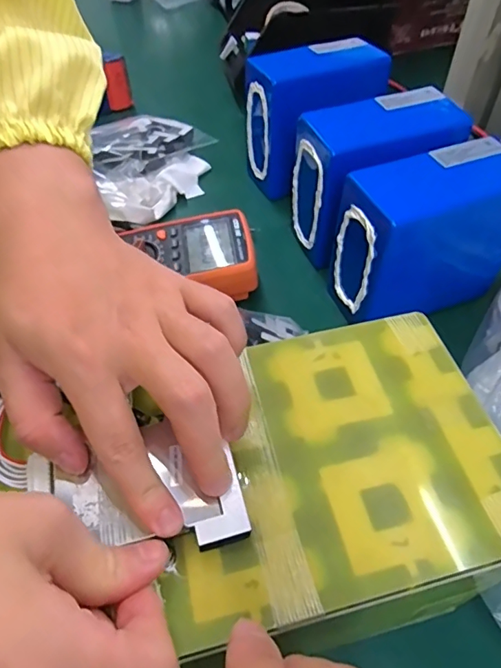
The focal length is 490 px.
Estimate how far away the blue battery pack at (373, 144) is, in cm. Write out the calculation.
Opposite edges: (298, 241), (453, 101)
Real size ≈ 21.4 cm
Size in pixels = √((453 - 298)² + (241 - 101)²) = 209 px
Depth = focal length × real size / size in pixels = 490 × 21.4 / 209 = 50.2 cm
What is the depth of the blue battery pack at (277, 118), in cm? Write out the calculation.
Opposite edges: (384, 51), (257, 185)
Real size ≈ 22.0 cm
Size in pixels = √((384 - 257)² + (185 - 51)²) = 185 px
Depth = focal length × real size / size in pixels = 490 × 22.0 / 185 = 58.3 cm
